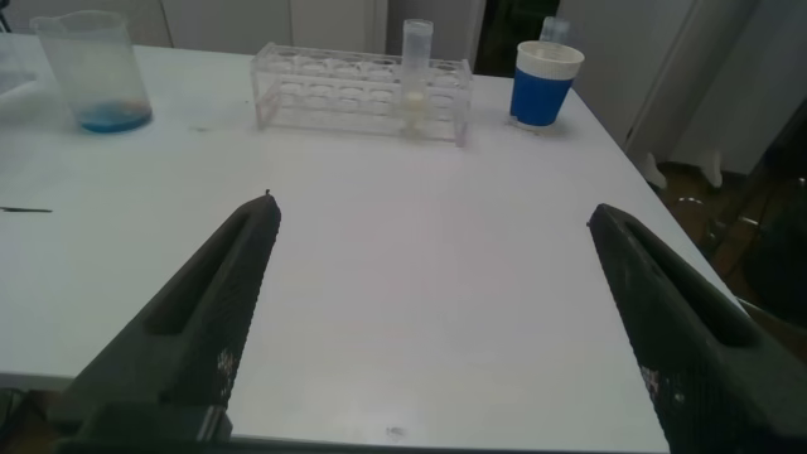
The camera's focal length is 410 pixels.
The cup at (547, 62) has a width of 2.4 inches.
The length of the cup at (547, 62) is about 3.9 inches.
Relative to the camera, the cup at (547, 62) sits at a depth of 17.9 inches.
